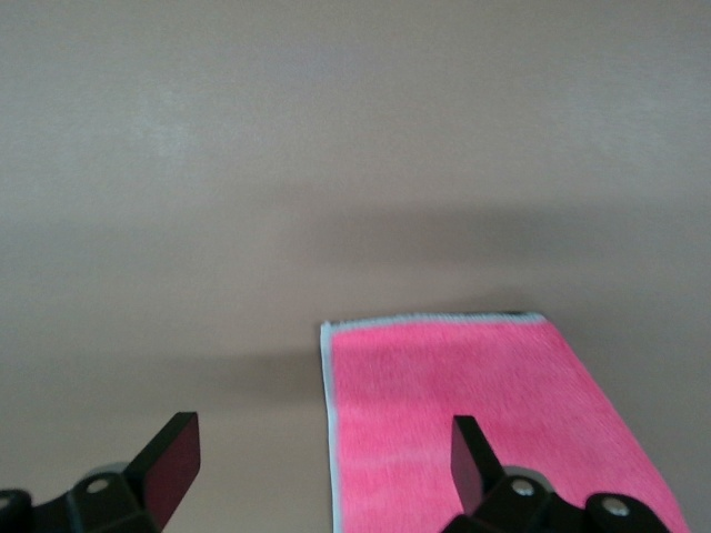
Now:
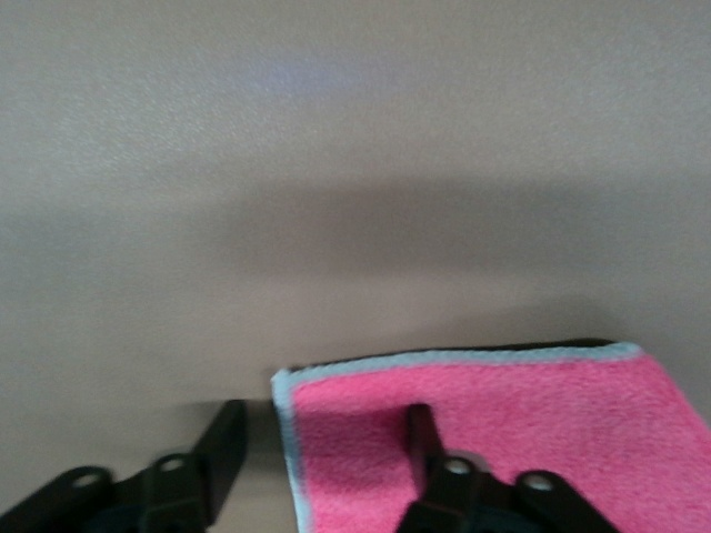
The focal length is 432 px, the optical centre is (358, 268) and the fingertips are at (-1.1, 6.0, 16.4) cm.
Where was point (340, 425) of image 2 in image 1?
[360, 361]
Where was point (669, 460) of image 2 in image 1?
[561, 388]
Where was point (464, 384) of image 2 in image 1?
[438, 337]
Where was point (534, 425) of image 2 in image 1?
[481, 365]
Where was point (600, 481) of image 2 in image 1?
[521, 403]
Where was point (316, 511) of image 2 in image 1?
[341, 418]
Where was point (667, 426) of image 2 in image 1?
[558, 366]
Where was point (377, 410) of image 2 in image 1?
[383, 352]
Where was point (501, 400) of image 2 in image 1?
[460, 348]
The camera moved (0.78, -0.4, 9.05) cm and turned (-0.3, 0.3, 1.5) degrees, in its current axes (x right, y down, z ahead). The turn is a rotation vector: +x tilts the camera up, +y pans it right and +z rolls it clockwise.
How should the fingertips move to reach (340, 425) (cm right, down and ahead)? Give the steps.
In image 1: (360, 361)
Lens distortion: small
Without the rotation = (360, 361) rotated by (0.3, -0.3, -1.5) degrees = (360, 359)
Disparity in y = 359 - 425 = -66 px
Pixels from centre = 359 - 268 = 91 px
Depth = (focal length * move down - pixels from centre * move ahead) / disparity = (432 * (-0.4) - 91 * 9.05) / (-66) = (-172.8 - 823.55) / (-66) = -996.35 / (-66) = 15.1 cm
Right of the camera = (x - centre x) * depth / focal length = (340 - 358) * 15.1 / 432 = -0.6 cm
Down from the camera = (y - centre y) * depth / focal length = (425 - 268) * 15.1 / 432 = 5.5 cm
From the fingertips = (right, down, depth) - fingertips = (-0.6, 5.5, 15.1) - (-1.1, 6.0, 16.4) = (0.5, -0.5, -1.3) cm
Between the fingers? yes
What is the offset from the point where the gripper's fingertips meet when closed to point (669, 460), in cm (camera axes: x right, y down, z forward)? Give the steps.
In image 1: (561, 388)
Lens distortion: small
Without the rotation = (561, 388) rotated by (0.3, -0.3, -1.5) degrees = (561, 380)
Disparity in x = 561 - 669 = -108 px
Pixels from centre = 561 - 358 = 203 px
Depth = (focal length * move right - pixels from centre * move ahead) / disparity = (432 * 0.78 - 203 * 9.05) / (-108) = (336.96 - 1837.15) / (-108) = -1500.19 / (-108) = 13.9 cm
Right of the camera ~ 10.1 cm
Down from the camera ~ 6.3 cm
From the fingertips = (right, down, depth) - fingertips = (10.1, 6.3, 13.9) - (-1.1, 6.0, 16.4) = (11.2, 0.3, -2.5) cm
Between the fingers? no
